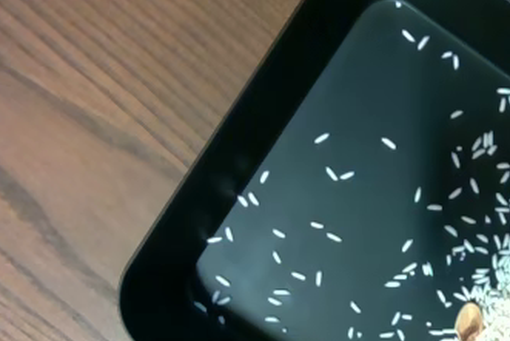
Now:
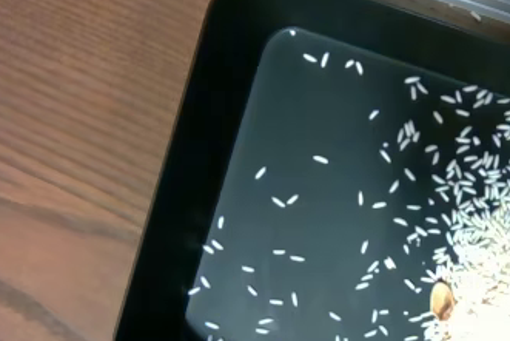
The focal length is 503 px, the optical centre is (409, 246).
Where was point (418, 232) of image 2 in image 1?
[465, 246]
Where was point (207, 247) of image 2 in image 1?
[241, 198]
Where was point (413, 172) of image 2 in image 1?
[479, 184]
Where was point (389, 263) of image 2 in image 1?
[426, 269]
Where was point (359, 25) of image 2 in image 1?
[473, 19]
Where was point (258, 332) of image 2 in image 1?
[269, 301]
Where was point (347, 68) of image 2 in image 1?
[443, 59]
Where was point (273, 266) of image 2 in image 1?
[306, 238]
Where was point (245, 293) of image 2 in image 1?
[268, 258]
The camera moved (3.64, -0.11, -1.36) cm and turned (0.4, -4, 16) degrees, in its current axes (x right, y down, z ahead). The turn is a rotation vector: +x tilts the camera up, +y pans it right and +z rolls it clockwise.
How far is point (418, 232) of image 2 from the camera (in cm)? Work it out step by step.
Same point in image 1: (465, 246)
Lens distortion: small
With the camera's turn undone = (465, 246) rotated by (-0.4, 4, -16) degrees = (499, 229)
Disparity in x = 499 - 418 = 81 px
Pixels from centre = 499 - 409 = 90 px
Depth = (focal length · move right - pixels from centre · move ahead) / disparity = (503 · 3.64 - 90 · (-1.36)) / 81 = (1830.92 - (-122.4)) / 81 = 1953.32 / 81 = 24.1 cm
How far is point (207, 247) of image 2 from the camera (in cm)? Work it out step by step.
Same point in image 1: (241, 198)
Lens distortion: small
With the camera's turn undone = (241, 198) rotated by (-0.4, 4, -16) degrees = (273, 245)
Disparity in x = 273 - 207 = 66 px
Pixels from centre = 273 - 409 = -136 px
Depth = (focal length · move right - pixels from centre · move ahead) / disparity = (503 · 3.64 - (-136) · (-1.36)) / 66 = (1830.92 - 184.96) / 66 = 1645.96 / 66 = 24.9 cm
